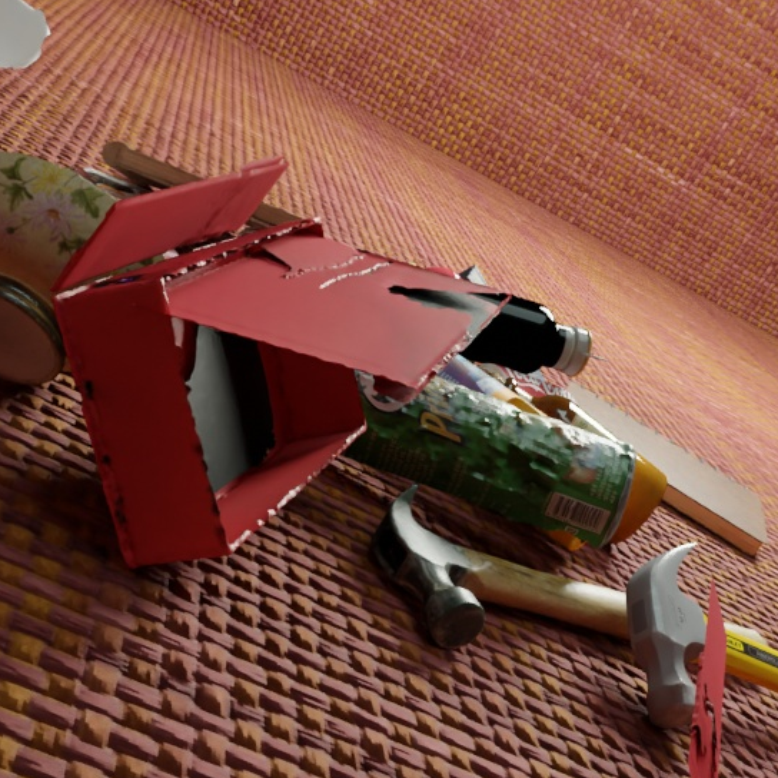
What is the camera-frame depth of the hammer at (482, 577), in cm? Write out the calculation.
Edge pixels: (387, 509), (630, 634)
True size parallel to the image plane ≈ 17.1 cm
Size in the image = √((630 − 387)² + (634 − 509)²) = 273 px
Focal length ≈ 1310 px
Distance = focal length × true size ÷ size in the image = 1310 × 17.1 ÷ 273 = 82.1 cm
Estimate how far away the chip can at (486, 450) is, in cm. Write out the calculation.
Edge pixels: (360, 398), (656, 506)
True size parallel to the image plane ≈ 20.0 cm
Size in the image = √((656 − 360)² + (506 − 398)²) = 315 px
Distance = focal length × true size ÷ size in the image = 1310 × 20.0 ÷ 315 = 83.2 cm
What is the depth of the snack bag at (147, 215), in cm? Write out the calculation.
Edge pixels: (92, 237), (236, 203)
True size parallel to the image plane ≈ 13.3 cm
Size in the image = √((236 − 92)² + (237 − 203)²) = 148 px
Distance = focal length × true size ÷ size in the image = 1310 × 13.3 ÷ 148 = 117.7 cm
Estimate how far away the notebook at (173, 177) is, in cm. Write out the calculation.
Edge pixels: (101, 152), (277, 225)
True size parallel to the image plane ≈ 16.6 cm
Size in the image = √((277 − 101)² + (225 − 152)²) = 191 px
Distance = focal length × true size ÷ size in the image = 1310 × 16.6 ÷ 191 = 113.9 cm
